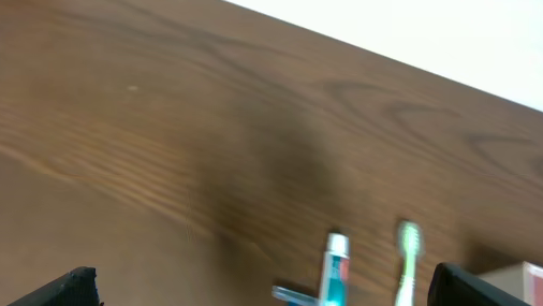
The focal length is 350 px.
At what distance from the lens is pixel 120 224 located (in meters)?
0.34

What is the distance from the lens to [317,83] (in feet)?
1.59

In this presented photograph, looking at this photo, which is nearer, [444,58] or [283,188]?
[283,188]

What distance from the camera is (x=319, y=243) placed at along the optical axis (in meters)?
0.37

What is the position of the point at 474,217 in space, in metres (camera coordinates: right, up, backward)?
(0.240, -0.076, -0.418)

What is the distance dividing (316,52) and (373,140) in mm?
160

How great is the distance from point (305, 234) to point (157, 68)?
0.28m

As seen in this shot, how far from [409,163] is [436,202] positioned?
0.182 ft

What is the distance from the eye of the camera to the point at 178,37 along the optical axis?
48.6 cm

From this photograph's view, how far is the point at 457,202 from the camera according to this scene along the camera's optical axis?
16.72 inches

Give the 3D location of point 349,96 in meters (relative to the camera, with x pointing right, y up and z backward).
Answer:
(0.105, 0.077, -0.482)

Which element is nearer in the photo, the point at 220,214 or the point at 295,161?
the point at 220,214

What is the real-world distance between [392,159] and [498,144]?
0.17 m

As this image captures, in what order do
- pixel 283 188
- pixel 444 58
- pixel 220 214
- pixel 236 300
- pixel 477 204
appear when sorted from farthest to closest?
pixel 444 58 > pixel 477 204 > pixel 283 188 > pixel 220 214 > pixel 236 300

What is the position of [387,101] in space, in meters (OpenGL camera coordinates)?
(0.160, 0.071, -0.489)

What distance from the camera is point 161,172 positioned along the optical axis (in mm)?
379

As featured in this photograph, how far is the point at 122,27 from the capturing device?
47.8 centimetres

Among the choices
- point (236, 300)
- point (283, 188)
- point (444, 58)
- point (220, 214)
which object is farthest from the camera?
point (444, 58)

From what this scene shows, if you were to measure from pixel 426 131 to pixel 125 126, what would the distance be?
0.38 metres

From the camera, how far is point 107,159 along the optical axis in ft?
1.24

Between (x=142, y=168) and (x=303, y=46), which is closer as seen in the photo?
(x=142, y=168)

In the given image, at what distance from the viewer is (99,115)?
0.40 metres

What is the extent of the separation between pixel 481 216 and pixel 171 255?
359 mm
